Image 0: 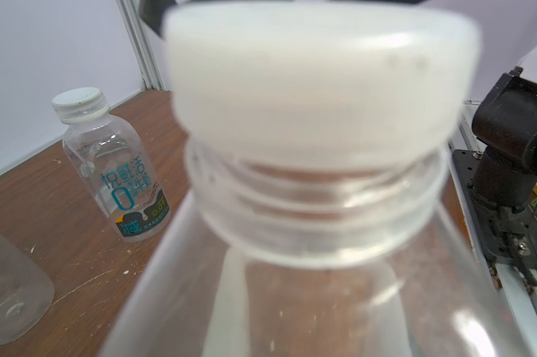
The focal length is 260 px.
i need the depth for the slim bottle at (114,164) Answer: 0.260m
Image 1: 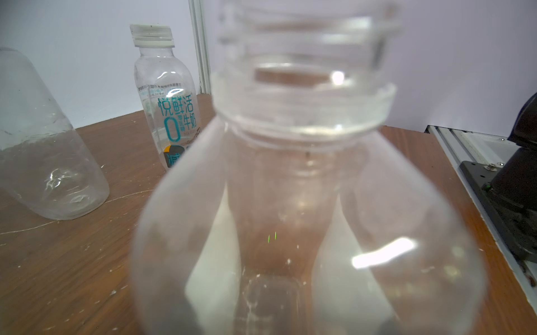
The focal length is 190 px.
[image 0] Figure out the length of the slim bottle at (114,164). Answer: 0.166m
